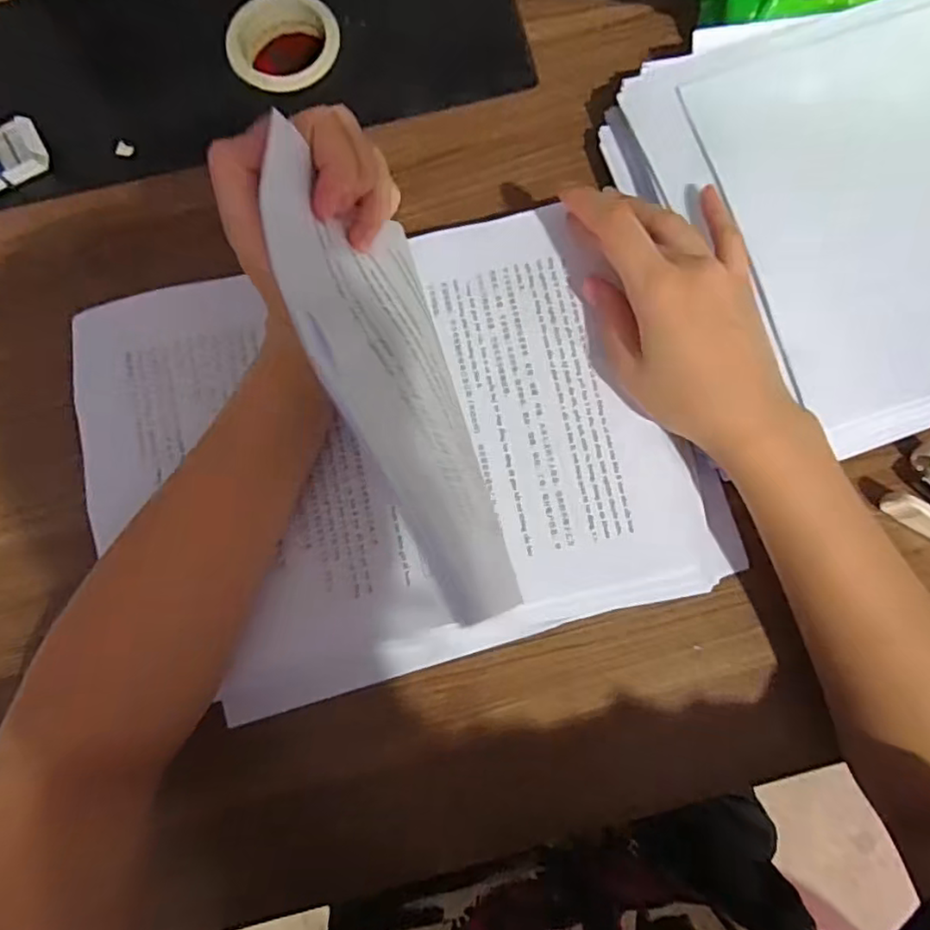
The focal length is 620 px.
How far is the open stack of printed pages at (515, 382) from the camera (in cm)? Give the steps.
Edges: (98, 553), (625, 402)
True size ≈ 24.8 cm
Size in the image = √((625 - 98)² + (553 - 402)²) = 548 px
Distance = focal length × true size / size in the image = 620 × 24.8 / 548 = 28.1 cm
